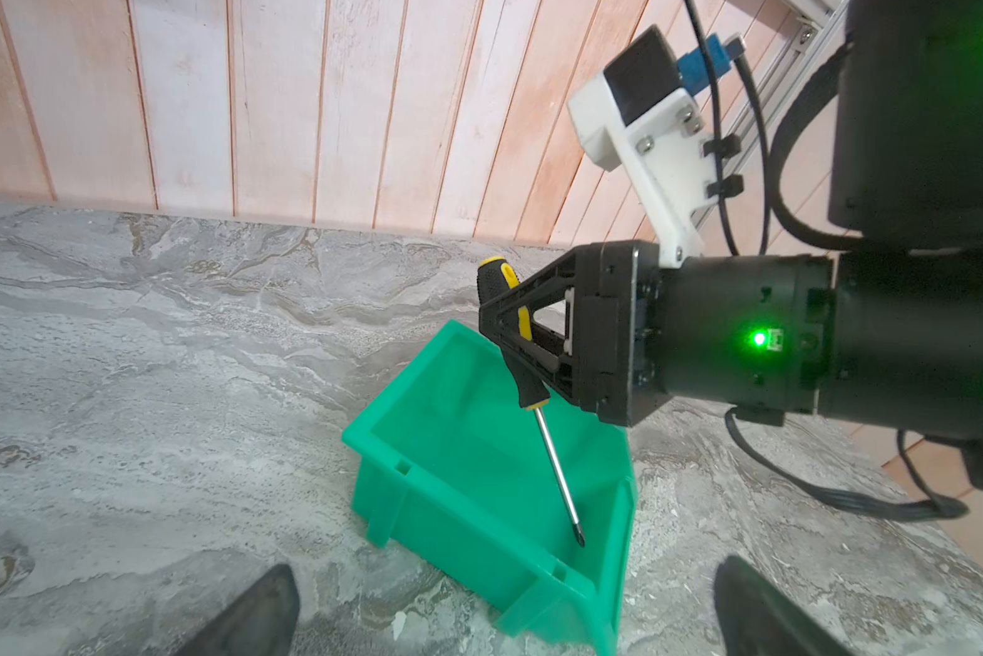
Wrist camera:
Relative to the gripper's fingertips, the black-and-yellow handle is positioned 0.00 meters to the left, 0.01 meters up and 0.16 meters forward.
